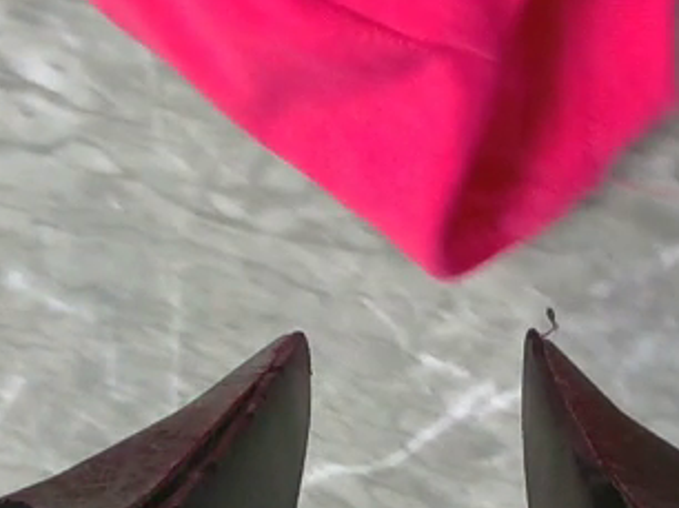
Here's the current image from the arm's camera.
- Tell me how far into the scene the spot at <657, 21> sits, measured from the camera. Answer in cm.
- I'd estimate 14.7 cm.
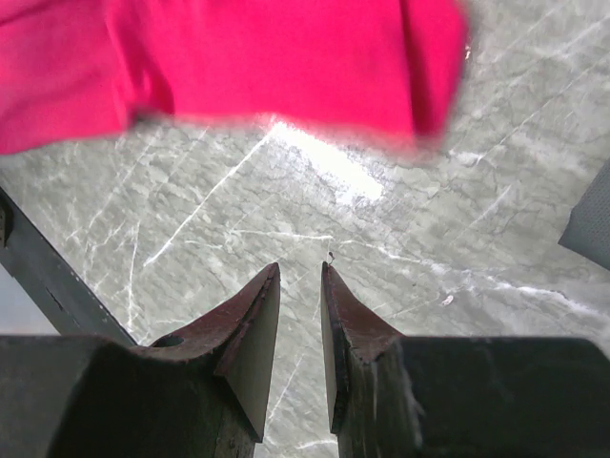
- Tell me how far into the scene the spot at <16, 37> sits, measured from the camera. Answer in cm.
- I'd estimate 39.0 cm.
